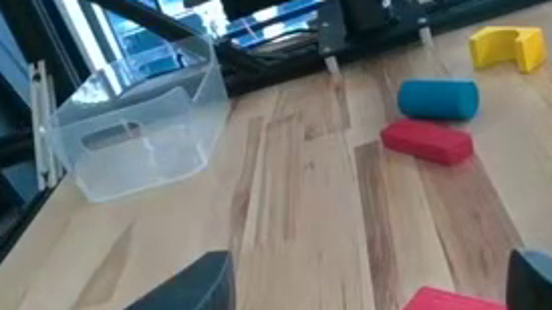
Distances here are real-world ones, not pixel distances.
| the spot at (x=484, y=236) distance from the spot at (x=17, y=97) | 291.7 cm. |
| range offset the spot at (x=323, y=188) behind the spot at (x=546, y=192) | 10.4 cm. |
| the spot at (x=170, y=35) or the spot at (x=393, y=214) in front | The spot at (x=393, y=214). |
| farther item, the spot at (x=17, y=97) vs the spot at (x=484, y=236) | The spot at (x=17, y=97). |
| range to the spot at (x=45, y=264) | 53.4 cm. |
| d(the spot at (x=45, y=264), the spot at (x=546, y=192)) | 38.4 cm. |
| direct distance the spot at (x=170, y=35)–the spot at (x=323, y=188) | 32.9 cm. |
